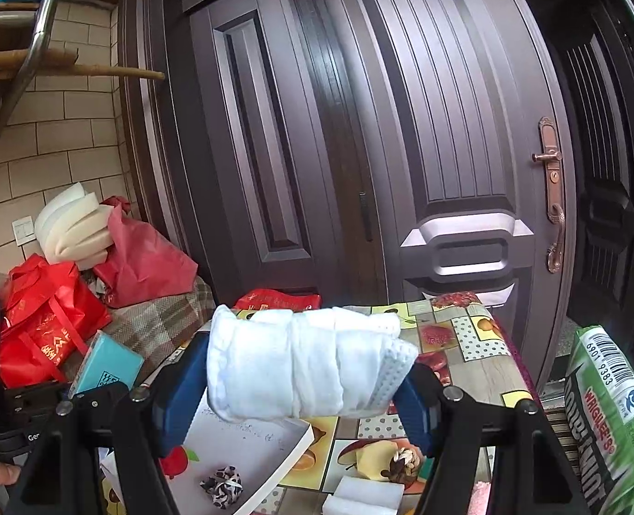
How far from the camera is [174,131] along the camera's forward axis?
2.806ft

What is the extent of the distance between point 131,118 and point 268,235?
2.447 ft

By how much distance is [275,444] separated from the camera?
0.392 m

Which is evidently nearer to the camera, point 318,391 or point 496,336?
point 318,391

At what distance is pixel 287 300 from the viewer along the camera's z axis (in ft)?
3.595

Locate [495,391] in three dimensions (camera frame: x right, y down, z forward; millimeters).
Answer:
(315, 229, 384)

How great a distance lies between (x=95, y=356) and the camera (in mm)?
172

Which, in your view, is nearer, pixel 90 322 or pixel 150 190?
pixel 90 322

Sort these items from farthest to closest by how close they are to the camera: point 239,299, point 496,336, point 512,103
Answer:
point 239,299 > point 512,103 > point 496,336

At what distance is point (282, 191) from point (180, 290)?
499mm

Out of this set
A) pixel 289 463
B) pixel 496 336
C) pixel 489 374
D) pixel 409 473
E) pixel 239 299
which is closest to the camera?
pixel 409 473

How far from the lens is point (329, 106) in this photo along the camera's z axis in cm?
74.9

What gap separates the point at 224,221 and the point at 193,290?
1.144 feet

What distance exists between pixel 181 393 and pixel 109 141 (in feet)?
4.260

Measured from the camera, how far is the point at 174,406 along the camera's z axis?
0.228ft

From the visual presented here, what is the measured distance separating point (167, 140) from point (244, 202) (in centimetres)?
39.1

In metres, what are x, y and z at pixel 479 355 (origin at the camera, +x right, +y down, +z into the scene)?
(0.332, 0.194, 0.482)

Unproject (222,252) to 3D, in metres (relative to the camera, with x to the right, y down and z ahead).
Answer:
(-0.372, -0.021, 1.083)

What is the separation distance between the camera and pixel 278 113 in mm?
916

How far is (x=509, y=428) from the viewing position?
0.061 meters

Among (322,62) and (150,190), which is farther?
(150,190)

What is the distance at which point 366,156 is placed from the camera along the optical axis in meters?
0.772

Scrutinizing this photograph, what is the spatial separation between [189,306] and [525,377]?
3.066 feet
